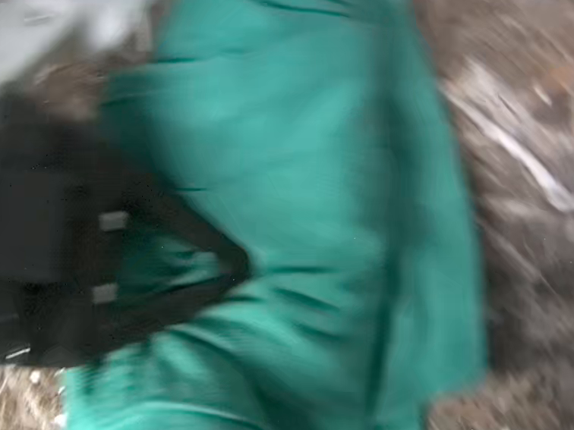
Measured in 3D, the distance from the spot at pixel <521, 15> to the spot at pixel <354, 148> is 103 mm.
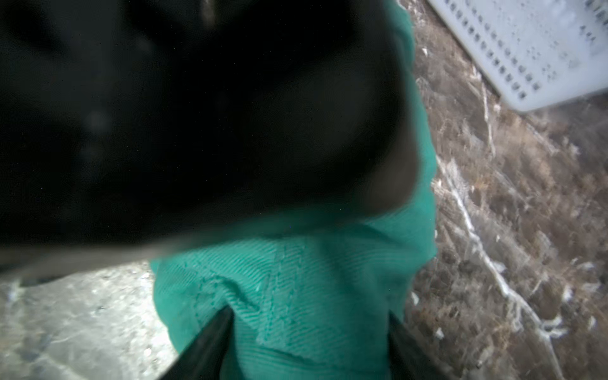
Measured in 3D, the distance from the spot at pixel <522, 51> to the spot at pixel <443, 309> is 233 mm.
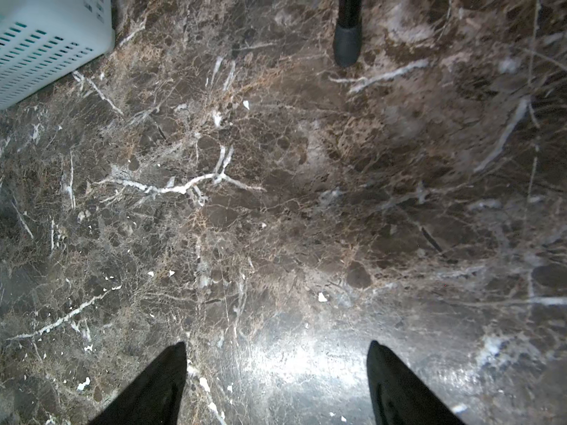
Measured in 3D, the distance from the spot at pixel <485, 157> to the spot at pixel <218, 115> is 193 mm.
